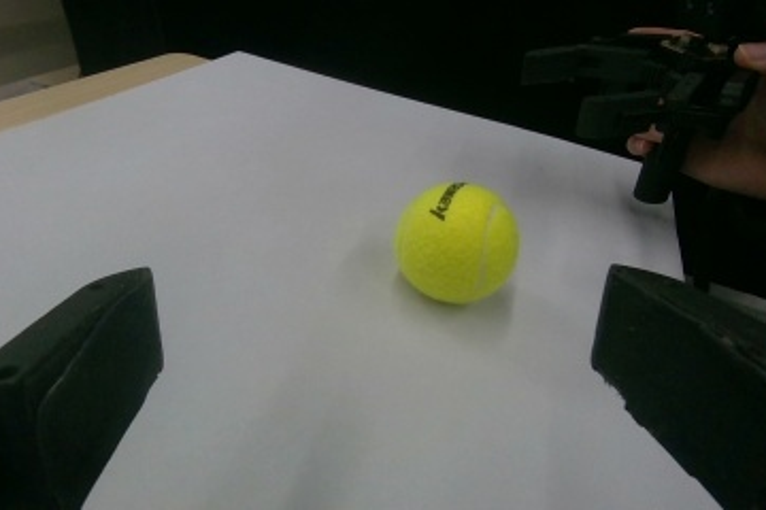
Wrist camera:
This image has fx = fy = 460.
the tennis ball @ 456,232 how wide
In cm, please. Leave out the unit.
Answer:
6.2
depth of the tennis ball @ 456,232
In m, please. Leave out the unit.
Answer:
0.226
